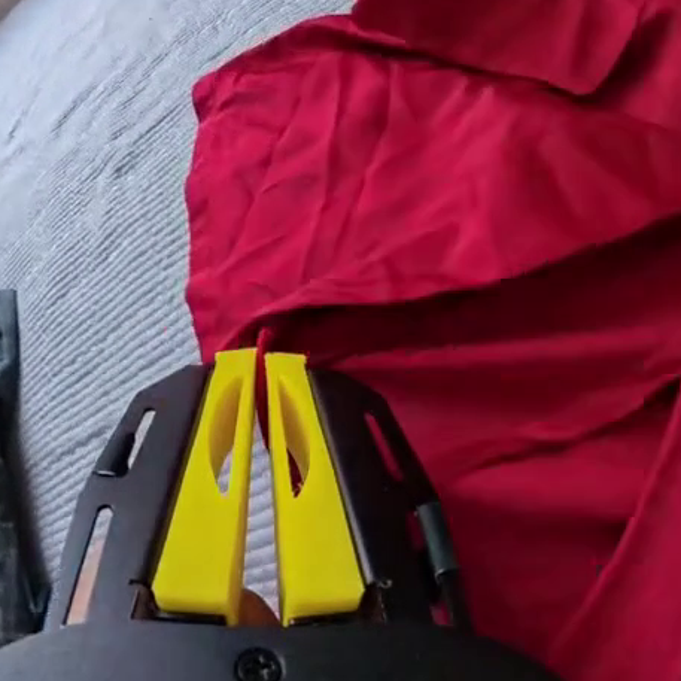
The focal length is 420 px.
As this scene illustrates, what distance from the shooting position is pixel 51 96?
0.46 metres

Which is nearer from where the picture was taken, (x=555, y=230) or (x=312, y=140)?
(x=555, y=230)

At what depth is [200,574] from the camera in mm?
61

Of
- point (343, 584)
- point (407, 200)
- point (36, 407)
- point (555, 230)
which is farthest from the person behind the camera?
point (36, 407)

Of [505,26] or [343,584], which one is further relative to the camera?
[505,26]

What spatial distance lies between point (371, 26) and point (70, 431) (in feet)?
1.18

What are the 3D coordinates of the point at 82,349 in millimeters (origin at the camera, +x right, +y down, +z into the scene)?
(-197, 7, 283)

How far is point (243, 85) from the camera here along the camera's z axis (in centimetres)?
27.6

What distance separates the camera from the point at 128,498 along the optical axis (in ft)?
0.23

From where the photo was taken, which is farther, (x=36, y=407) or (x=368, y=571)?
(x=36, y=407)

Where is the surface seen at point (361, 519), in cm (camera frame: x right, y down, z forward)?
(0.5, 3.3, 7.5)

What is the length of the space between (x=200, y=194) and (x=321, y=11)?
198 mm

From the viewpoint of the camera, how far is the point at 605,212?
16.6cm

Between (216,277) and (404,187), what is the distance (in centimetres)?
12.1

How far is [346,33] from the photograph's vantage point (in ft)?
0.83

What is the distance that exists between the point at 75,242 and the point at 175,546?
357 mm

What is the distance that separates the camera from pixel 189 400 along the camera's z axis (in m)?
0.10

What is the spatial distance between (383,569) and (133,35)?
0.61m

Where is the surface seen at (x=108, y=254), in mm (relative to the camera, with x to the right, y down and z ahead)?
(-186, -71, 301)

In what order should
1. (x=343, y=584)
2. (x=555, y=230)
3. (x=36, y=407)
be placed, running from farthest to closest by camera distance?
(x=36, y=407) → (x=555, y=230) → (x=343, y=584)

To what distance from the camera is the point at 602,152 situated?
0.559 ft

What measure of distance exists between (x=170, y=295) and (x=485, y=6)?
269 millimetres

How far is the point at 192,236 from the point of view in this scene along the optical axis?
0.26 metres
